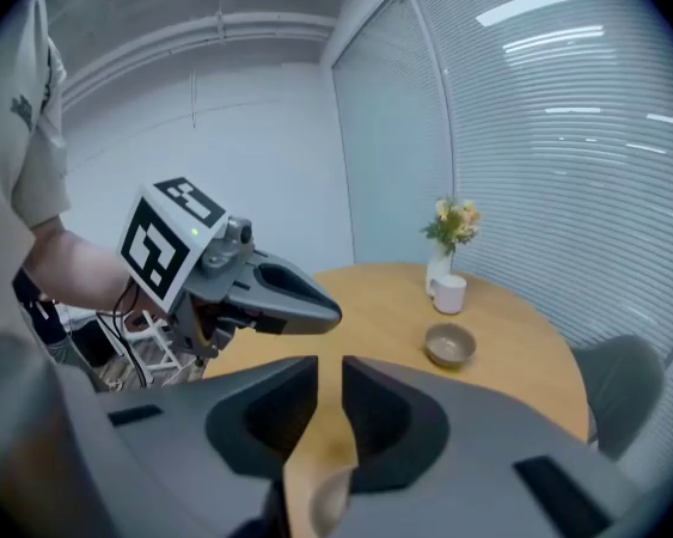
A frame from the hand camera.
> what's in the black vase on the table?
The vase is white, not black, and it has yellowish flowers with green leaves in it.
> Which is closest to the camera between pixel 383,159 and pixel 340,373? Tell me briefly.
I'd say pixel 340,373.
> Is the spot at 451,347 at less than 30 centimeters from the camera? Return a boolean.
false
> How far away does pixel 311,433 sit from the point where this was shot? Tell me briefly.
Somewhere near 24.3 centimeters.
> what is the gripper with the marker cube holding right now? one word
Nothing
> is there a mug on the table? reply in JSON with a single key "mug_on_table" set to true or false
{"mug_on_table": true}
